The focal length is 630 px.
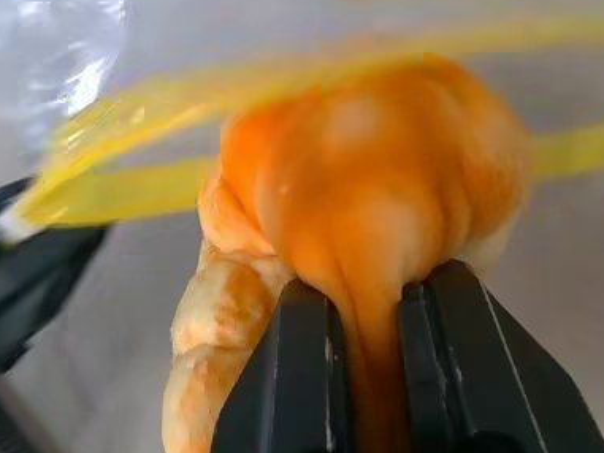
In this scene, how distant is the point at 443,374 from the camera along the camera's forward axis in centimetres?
6.6

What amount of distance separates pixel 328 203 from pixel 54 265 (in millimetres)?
92

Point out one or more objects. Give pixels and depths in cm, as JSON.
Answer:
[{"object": "orange snack", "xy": [355, 190], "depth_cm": 7.6}]

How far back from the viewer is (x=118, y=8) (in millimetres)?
282

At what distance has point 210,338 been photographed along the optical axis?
8.6 cm

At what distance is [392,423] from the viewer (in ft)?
0.232

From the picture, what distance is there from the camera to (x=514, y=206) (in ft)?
0.273

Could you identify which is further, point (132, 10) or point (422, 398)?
point (132, 10)

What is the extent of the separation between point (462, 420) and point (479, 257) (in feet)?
0.096

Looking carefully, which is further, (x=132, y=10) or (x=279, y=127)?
(x=132, y=10)

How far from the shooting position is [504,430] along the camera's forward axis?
60 millimetres

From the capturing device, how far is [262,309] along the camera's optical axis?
8.6 centimetres

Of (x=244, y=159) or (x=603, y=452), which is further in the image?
(x=244, y=159)

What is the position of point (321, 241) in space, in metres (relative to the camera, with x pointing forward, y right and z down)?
(0.077, 0.002, 0.002)

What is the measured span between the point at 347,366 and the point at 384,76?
0.123 feet

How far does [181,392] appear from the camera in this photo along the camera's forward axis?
0.086 metres

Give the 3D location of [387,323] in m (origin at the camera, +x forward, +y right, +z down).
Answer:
(0.074, 0.010, 0.012)
